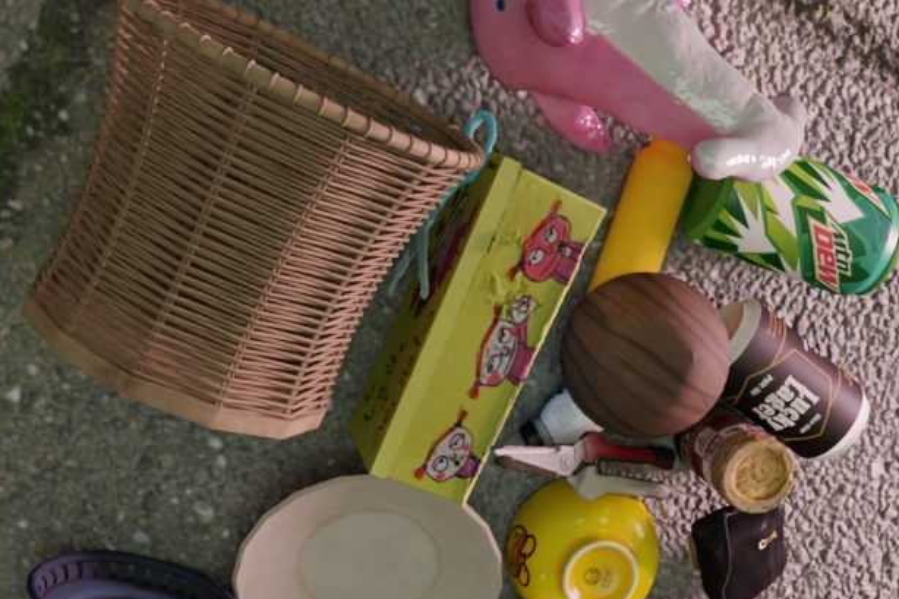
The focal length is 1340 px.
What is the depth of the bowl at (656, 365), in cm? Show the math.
Opposite edges: (560, 359), (731, 360)
Real span ≈ 11.8 cm
Span in the image = √((731 − 560)² + (360 − 359)²) = 171 px
Distance = focal length × real span / span in the image = 1340 × 11.8 / 171 = 92.5 cm
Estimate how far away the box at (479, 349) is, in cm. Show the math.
Opposite edges: (538, 175), (389, 479)
Real span ≈ 22.6 cm
Span in the image = √((538 − 389)² + (479 − 175)²) = 339 px
Distance = focal length × real span / span in the image = 1340 × 22.6 / 339 = 89.3 cm
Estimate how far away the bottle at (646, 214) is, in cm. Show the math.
Opposite edges: (652, 140), (602, 283)
Real span ≈ 10.7 cm
Span in the image = √((652 − 602)² + (283 − 140)²) = 151 px
Distance = focal length × real span / span in the image = 1340 × 10.7 / 151 = 95.0 cm
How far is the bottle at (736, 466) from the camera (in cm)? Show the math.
Opposite edges: (698, 422), (782, 502)
Real span ≈ 8.5 cm
Span in the image = √((782 − 698)² + (502 − 422)²) = 116 px
Distance = focal length × real span / span in the image = 1340 × 8.5 / 116 = 98.2 cm
